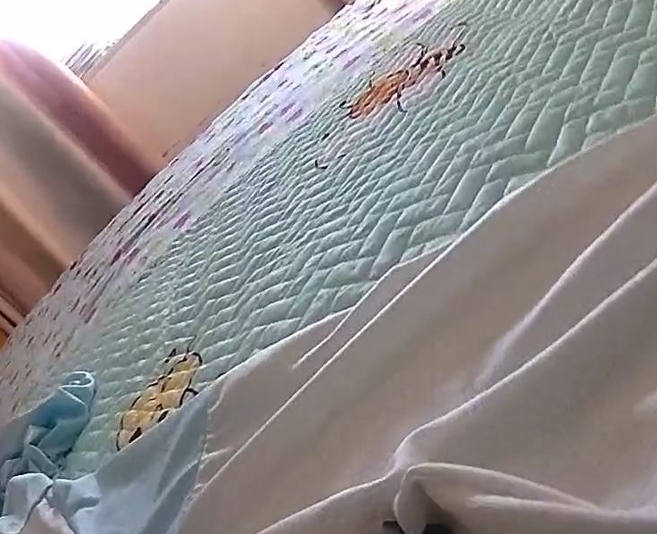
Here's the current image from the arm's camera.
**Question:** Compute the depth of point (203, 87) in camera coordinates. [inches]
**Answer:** 86.4 in.

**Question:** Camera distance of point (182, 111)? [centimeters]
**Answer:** 220.3 cm.

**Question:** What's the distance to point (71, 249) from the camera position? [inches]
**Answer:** 82.2 in.

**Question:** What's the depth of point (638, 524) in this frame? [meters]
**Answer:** 0.098 m.

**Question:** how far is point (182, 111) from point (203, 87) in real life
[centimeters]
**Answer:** 10.6 cm.

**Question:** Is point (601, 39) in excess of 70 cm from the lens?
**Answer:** No.

